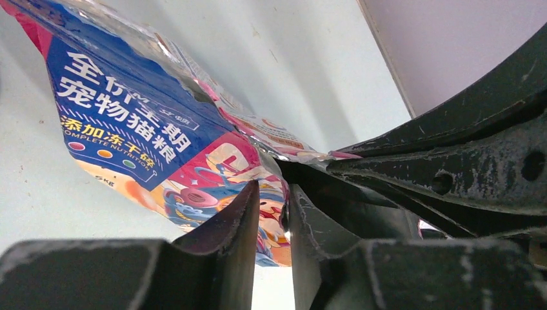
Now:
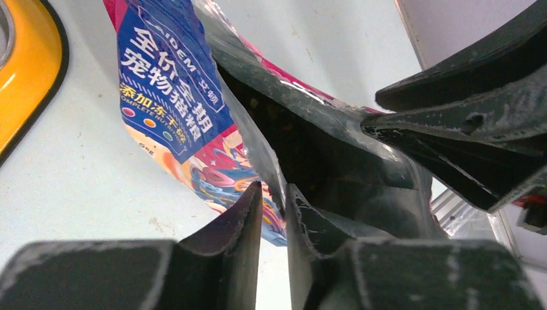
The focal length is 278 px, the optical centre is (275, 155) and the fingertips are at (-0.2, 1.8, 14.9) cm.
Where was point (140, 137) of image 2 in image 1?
[95, 170]
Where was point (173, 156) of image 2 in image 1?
[139, 184]
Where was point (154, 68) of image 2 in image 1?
[101, 95]
